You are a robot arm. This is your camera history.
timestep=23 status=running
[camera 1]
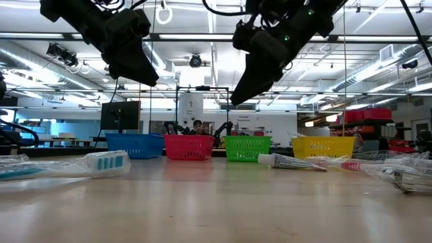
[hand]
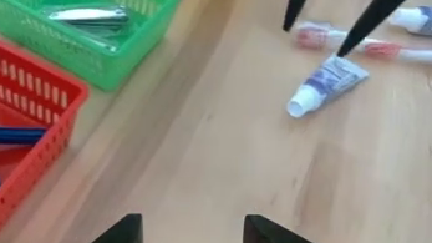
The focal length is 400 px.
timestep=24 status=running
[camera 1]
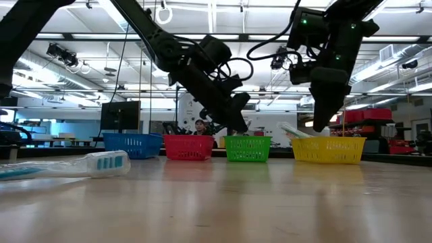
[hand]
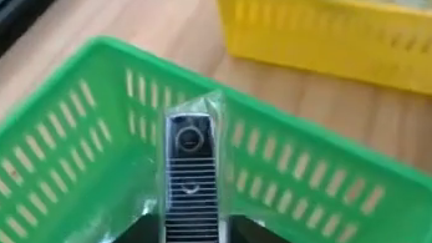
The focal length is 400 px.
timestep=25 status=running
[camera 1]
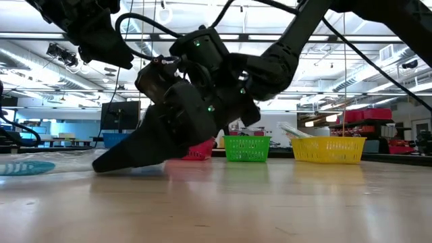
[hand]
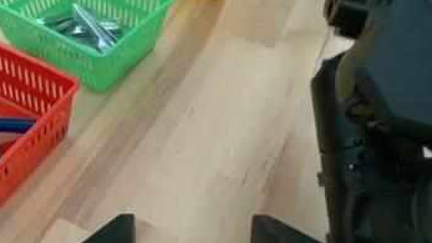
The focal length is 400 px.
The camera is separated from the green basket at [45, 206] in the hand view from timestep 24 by 172 millimeters.
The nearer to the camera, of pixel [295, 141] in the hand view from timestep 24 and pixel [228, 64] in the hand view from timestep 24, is pixel [295, 141] in the hand view from timestep 24.
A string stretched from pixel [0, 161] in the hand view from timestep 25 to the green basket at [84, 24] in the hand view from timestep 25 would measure 201 millimeters.
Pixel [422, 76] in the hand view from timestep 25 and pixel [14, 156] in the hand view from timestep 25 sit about 231 millimeters from each other.
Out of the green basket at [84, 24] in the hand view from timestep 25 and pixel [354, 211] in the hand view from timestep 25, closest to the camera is pixel [354, 211] in the hand view from timestep 25.
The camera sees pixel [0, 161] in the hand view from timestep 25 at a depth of 240 millimeters.
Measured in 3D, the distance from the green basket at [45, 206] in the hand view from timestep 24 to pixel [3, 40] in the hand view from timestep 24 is 127 millimeters.
